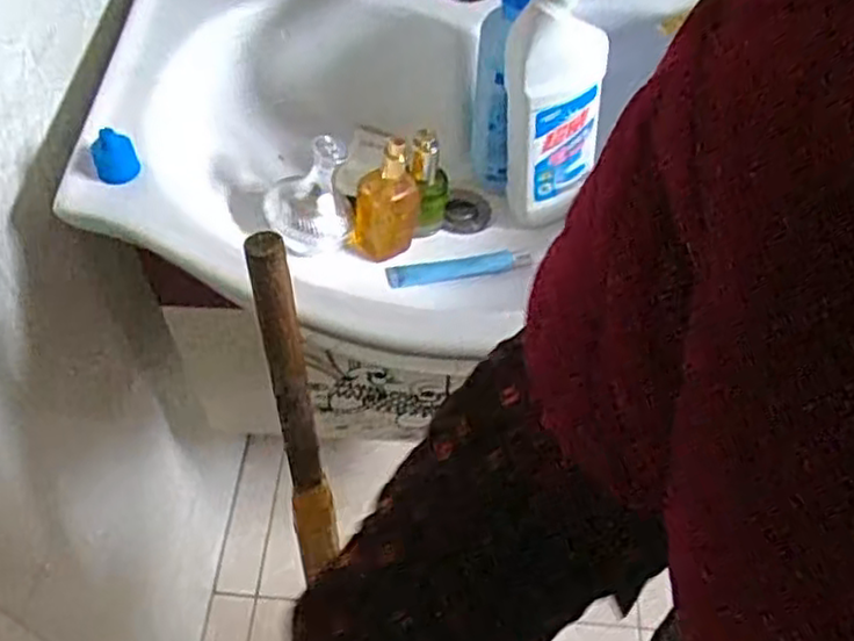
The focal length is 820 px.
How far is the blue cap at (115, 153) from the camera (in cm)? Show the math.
Endpoints: (104, 127), (123, 184)
Real size ≈ 4.5 cm
Size in the image = √((123 - 104)² + (184 - 127)²) = 60 px
Distance from the camera = focal length · real size / size in the image = 820 · 4.5 / 60 = 61.5 cm
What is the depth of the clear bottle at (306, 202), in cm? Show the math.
Endpoints: (318, 135), (318, 253)
Real size ≈ 10.2 cm
Size in the image = 253 - 135 = 118 px
Distance from the camera = focal length · real size / size in the image = 820 · 10.2 / 118 = 70.9 cm
